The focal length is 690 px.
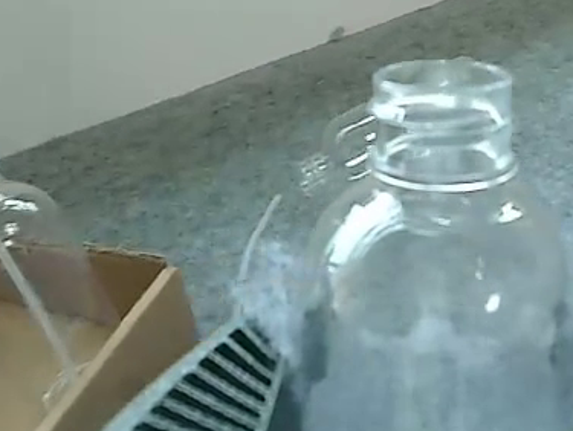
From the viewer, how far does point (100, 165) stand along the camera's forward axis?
17.41 inches

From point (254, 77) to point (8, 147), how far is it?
16.4 centimetres

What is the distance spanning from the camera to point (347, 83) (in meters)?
0.452

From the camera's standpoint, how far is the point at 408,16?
0.515 m

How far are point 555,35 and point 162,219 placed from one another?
0.278 metres

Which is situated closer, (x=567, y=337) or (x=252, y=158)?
(x=567, y=337)

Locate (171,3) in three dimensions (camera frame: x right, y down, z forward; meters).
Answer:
(-0.072, -0.134, 0.443)

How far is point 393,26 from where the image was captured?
19.93 inches

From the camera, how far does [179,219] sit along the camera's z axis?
374 mm

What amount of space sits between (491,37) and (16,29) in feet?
0.986

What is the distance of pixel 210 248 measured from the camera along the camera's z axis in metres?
0.347

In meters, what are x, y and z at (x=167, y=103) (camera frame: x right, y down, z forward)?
(-0.082, -0.078, 0.487)

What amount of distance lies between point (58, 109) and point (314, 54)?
17.6cm

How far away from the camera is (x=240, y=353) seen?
109 mm

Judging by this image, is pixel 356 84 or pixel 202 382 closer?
pixel 202 382

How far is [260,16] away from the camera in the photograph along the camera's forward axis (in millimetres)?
467

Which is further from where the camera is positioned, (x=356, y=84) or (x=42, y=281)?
(x=356, y=84)

